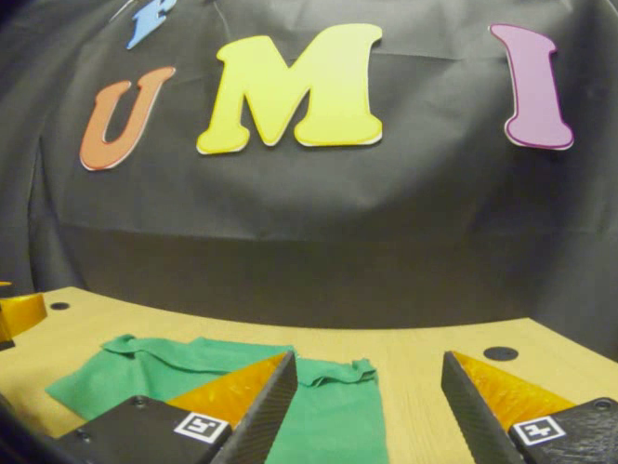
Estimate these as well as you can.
From the camera's point of view, is the surface at (311, 46) or the shirt seen at (325, 433) farther away? Answer: the surface at (311, 46)
depth check: the surface at (253, 57) vs the surface at (545, 256), which is farther Answer: the surface at (253, 57)
Please estimate how far the shirt seen at (325, 433) lies from the surface at (545, 256). (Unit: centimeters) Answer: 48.6 cm
Report the depth value at the surface at (243, 103). (Unit: centimeters) Answer: 52.8 cm
Tell me the distance from the camera to the surface at (547, 110). (Unit: centimeters) Answer: 35.1 cm
Camera-to-surface at (323, 66) range? (Unit: centimeters) Answer: 49.0 cm
